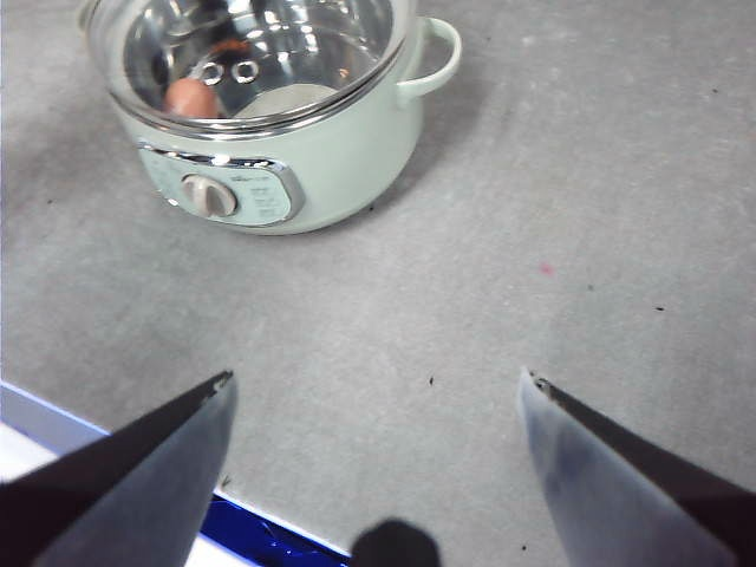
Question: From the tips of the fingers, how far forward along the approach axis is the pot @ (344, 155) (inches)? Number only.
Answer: 11

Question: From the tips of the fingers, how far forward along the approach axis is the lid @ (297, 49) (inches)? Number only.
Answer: 16

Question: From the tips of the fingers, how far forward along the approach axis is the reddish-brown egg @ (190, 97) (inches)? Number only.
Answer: 13

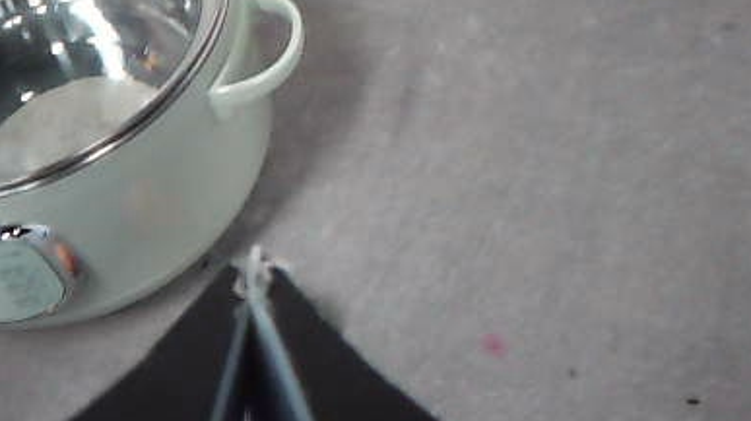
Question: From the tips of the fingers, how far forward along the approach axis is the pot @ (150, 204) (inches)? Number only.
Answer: 10

